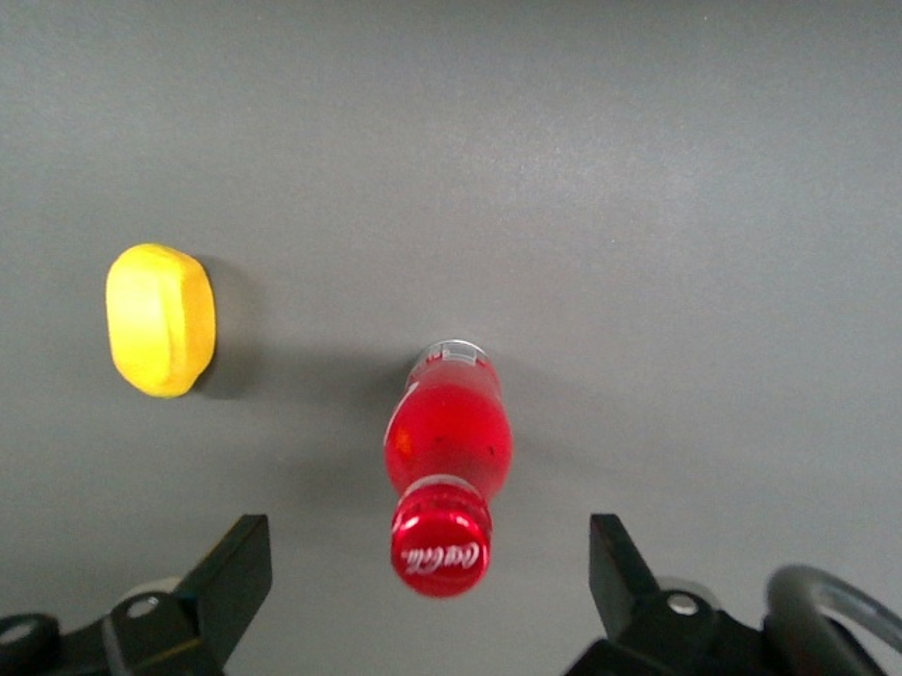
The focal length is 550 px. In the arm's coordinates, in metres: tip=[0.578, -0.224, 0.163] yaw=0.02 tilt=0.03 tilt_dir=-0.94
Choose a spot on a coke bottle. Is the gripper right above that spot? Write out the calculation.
Coke bottle: at (450, 448)
Spot straight below the gripper: (423, 525)
Error right in the picture: about 0.008 m
Error up in the picture: about 0.016 m
Picture right, in the arm's axes = (cos(yaw), sin(yaw)) = (cos(0.02), sin(0.02)) = (1.000, 0.020)
Picture up, in the arm's axes = (-sin(yaw), cos(yaw)) = (-0.020, 1.000)
Move = error right * picture right + error up * picture up = 0.008 * (1.000, 0.020) + 0.016 * (-0.020, 1.000) = (0.008, 0.016) m
Goal = tip + move = (0.578, -0.224) + (0.008, 0.016) = (0.586, -0.208) m
Distance to move = sqrt(0.008^2 + 0.016^2) = 0.018 m
Lined up (within 0.02 m)? 0.018 < 0.02, so yes
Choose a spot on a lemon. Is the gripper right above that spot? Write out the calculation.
Lemon: at (161, 321)
Spot straight below the gripper: (423, 525)
Error right in the picture: about -0.134 m
Error up in the picture: about 0.048 m
Picture right, in the arm's axes = (cos(yaw), sin(yaw)) = (cos(0.02), sin(0.02)) = (1.000, 0.020)
Picture up, in the arm's axes = (-sin(yaw), cos(yaw)) = (-0.020, 1.000)
Move = error right * picture right + error up * picture up = -0.134 * (1.000, 0.020) + 0.048 * (-0.020, 1.000) = (-0.135, 0.045) m
Goal = tip + move = (0.578, -0.224) + (-0.135, 0.045) = (0.443, -0.179) m
Distance to move = sqrt((-0.135)^2 + 0.045^2) = 0.142 m
Lined up (within 0.02 m)? 0.142 >= 0.02, so no
